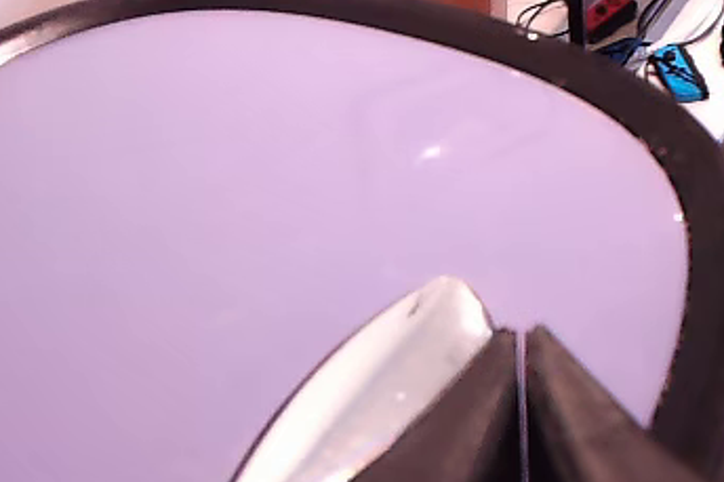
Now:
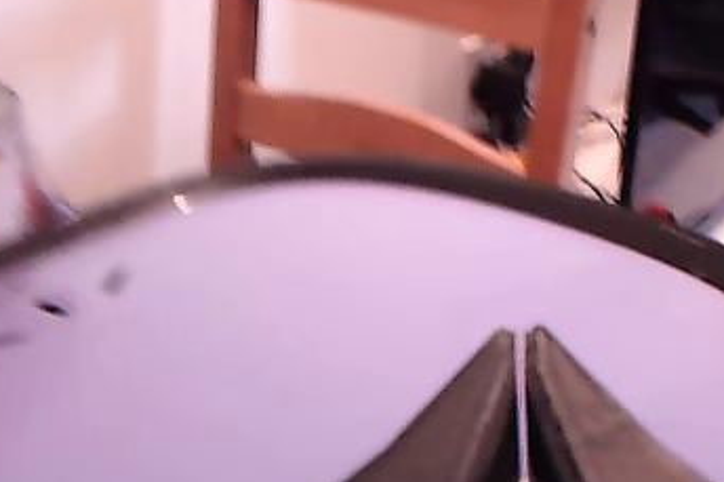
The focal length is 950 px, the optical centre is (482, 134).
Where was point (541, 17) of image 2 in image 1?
out of view
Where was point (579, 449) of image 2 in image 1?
on the gripper
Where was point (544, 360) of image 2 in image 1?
on the gripper
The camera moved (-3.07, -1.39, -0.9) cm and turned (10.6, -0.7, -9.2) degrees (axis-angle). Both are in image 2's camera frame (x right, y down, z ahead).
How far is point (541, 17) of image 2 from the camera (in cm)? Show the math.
In image 1: out of view, so can't triangulate
Depth: about 60.8 cm
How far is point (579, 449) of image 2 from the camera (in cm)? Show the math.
In image 1: it moves with the camera, so can't triangulate
Depth: about 9.5 cm
